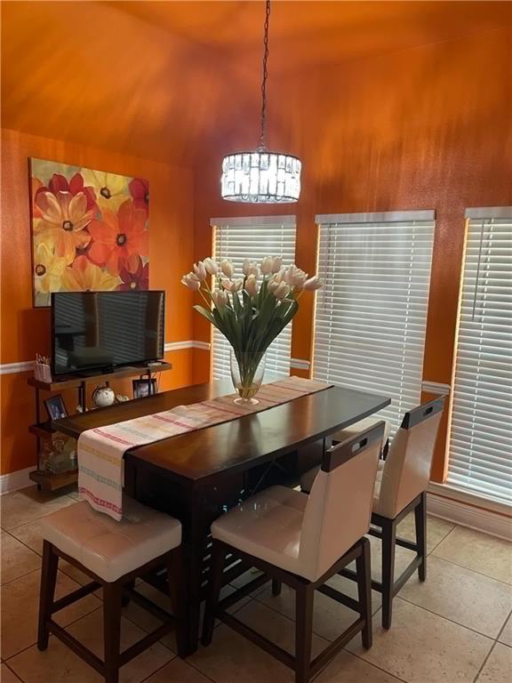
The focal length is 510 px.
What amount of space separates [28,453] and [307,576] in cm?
263

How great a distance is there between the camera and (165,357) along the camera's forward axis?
470 cm

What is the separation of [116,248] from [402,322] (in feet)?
7.53

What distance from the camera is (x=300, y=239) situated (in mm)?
3994

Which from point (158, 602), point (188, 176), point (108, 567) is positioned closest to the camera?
point (108, 567)

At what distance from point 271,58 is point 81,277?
2.07m

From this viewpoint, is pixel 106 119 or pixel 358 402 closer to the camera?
pixel 358 402

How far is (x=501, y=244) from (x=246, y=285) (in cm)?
169

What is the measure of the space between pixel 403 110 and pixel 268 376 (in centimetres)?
197

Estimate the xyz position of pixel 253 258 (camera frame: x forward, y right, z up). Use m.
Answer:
(4.39, -0.02, 0.72)

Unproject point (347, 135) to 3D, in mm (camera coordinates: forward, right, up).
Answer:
(3611, 647, 1461)

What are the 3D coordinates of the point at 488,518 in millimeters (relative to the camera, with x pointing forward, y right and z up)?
(3270, 1494, -1140)

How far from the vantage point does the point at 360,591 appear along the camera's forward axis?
219 centimetres

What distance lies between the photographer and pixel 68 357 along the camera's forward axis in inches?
139

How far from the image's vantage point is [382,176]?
3.48 meters

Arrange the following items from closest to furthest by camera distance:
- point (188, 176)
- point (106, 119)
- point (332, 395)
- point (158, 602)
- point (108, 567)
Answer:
point (108, 567)
point (158, 602)
point (332, 395)
point (106, 119)
point (188, 176)

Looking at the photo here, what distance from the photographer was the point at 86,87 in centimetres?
332

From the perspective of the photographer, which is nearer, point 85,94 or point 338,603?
point 338,603

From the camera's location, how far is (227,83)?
149 inches

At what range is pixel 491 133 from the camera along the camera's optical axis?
9.91 feet

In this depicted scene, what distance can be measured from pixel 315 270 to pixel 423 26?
1705 millimetres

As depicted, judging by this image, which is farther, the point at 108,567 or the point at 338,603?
the point at 338,603

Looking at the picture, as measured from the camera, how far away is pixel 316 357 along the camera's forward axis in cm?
403
